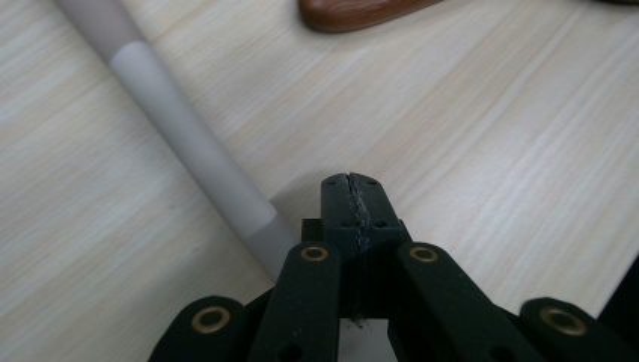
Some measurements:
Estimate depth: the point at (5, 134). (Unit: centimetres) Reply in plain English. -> The distance from the camera to the point at (5, 134) is 10.8 centimetres.
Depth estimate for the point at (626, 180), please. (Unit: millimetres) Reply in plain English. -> In this image, the depth of the point at (626, 180) is roughly 138 millimetres.
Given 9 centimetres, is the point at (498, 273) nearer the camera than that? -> No.
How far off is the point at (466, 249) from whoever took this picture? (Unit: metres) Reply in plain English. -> The depth of the point at (466, 249) is 0.123 metres.
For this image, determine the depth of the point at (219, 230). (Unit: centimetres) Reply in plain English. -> From the viewpoint of this photo, the point at (219, 230) is 11.2 centimetres away.
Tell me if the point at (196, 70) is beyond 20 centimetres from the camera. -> No.
